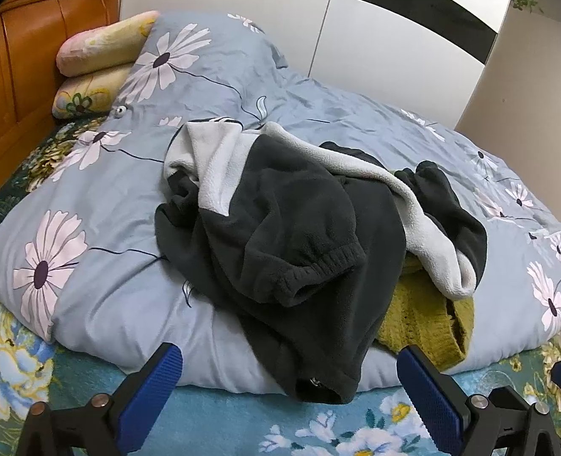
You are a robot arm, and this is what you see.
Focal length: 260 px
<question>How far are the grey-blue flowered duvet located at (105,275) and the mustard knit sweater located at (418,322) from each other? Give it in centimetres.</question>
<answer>33.5 centimeters.</answer>
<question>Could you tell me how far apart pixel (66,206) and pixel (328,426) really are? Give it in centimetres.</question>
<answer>42.6 centimeters.</answer>
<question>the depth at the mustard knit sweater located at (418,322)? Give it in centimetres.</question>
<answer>23.9 centimeters.</answer>
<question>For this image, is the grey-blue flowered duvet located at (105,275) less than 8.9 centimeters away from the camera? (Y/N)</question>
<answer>N.</answer>
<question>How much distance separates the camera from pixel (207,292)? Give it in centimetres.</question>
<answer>23.6 centimeters.</answer>
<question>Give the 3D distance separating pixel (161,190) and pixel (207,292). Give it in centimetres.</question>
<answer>15.8 centimeters.</answer>
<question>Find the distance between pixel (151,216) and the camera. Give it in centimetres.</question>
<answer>28.6 centimeters.</answer>
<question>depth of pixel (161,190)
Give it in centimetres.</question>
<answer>31.0 centimeters.</answer>
